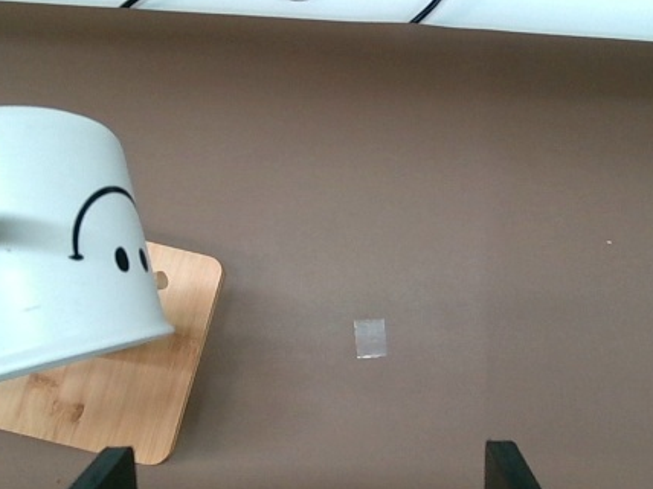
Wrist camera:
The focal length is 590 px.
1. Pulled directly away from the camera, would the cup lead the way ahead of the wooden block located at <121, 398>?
No
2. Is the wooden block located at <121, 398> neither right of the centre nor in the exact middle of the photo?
Yes
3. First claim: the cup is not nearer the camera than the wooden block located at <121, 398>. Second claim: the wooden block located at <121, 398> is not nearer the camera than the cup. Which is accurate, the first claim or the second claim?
The second claim
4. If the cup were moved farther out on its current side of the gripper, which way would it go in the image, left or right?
Left
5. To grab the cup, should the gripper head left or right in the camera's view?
Left
